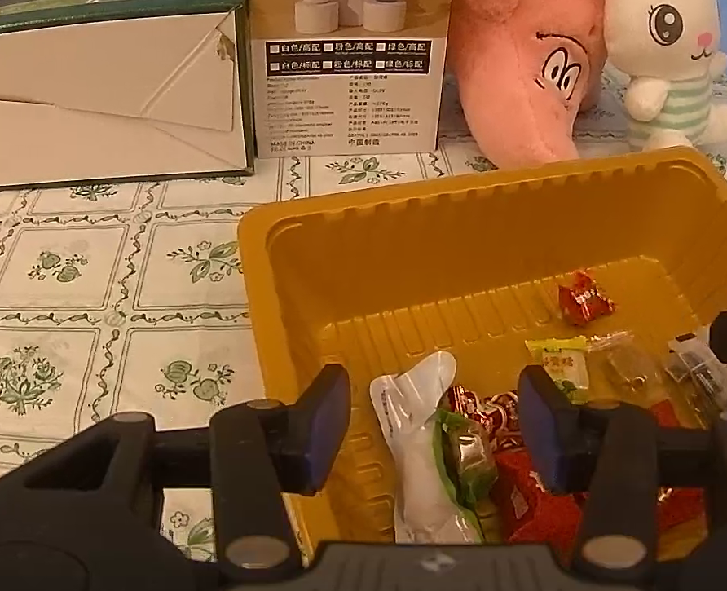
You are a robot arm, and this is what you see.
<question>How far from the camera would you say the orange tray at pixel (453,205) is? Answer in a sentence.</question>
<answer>From the viewpoint of this photo, the orange tray at pixel (453,205) is 30 cm away.</answer>
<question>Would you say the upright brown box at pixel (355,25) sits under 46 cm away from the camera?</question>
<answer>Yes</answer>
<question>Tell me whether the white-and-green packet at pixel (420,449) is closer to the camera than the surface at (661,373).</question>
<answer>Yes</answer>
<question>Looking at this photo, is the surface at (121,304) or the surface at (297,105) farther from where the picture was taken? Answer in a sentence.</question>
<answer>Looking at the surface at (121,304) and the surface at (297,105), the one further back is the surface at (297,105).</answer>
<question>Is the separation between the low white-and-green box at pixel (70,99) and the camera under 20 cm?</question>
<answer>No</answer>
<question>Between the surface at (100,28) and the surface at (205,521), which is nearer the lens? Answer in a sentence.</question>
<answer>Depth-wise, of the surface at (205,521) and the surface at (100,28), the nearer is the surface at (205,521).</answer>
